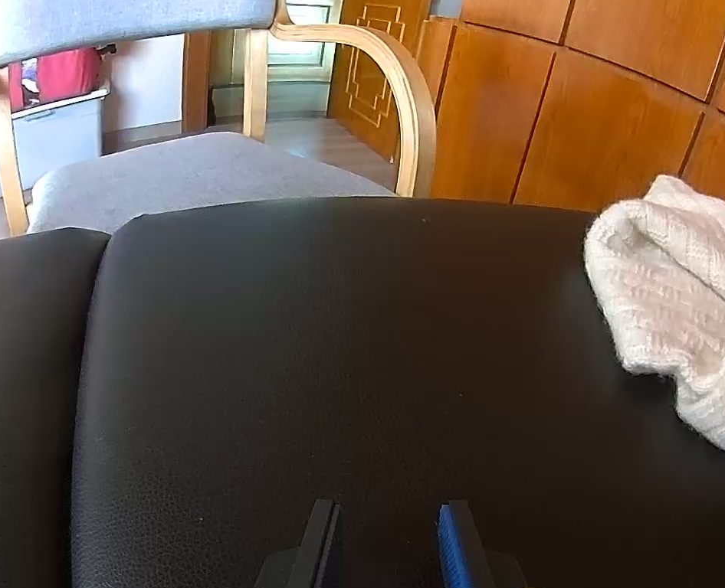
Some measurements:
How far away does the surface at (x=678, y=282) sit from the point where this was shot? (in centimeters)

Roughly 24.7 cm.

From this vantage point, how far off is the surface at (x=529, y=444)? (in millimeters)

Roughly 163 mm.

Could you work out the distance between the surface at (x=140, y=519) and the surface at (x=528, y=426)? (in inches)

Roughly 5.7 in.

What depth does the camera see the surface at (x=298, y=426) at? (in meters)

Roughly 0.158 m.

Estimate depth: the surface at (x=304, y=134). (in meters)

Roughly 2.299 m.

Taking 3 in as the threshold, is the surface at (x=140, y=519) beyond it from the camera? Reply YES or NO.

YES.

